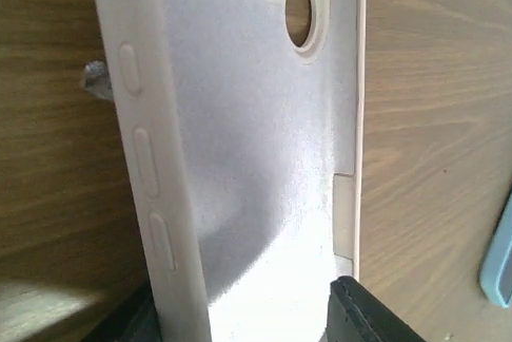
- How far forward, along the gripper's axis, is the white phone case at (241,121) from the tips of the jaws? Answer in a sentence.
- To be level with the white phone case, the gripper must still advance 1.3 centimetres.
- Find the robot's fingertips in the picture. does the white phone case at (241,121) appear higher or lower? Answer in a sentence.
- The white phone case at (241,121) is higher in the picture.
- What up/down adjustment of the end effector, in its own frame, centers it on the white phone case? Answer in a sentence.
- Looking through the wrist camera, the vertical separation between the gripper's forward line and the white phone case is 4.0 centimetres up.
